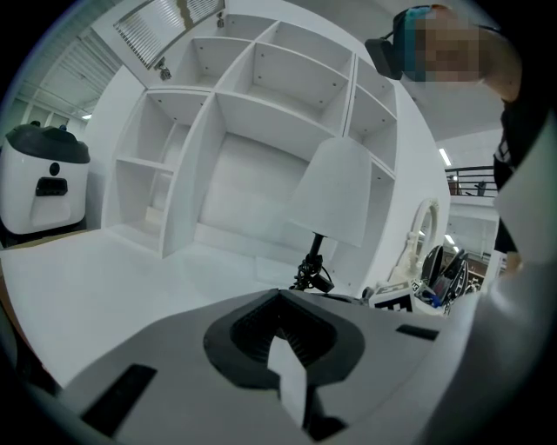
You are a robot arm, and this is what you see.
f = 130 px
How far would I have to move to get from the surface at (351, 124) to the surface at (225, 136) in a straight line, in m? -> 0.649 meters
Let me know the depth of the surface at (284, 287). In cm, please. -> 39.6 centimeters
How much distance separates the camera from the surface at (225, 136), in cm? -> 50.1 centimeters
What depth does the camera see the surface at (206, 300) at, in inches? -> 9.5 inches
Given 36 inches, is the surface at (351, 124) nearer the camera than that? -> yep
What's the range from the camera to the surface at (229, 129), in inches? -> 18.2 inches
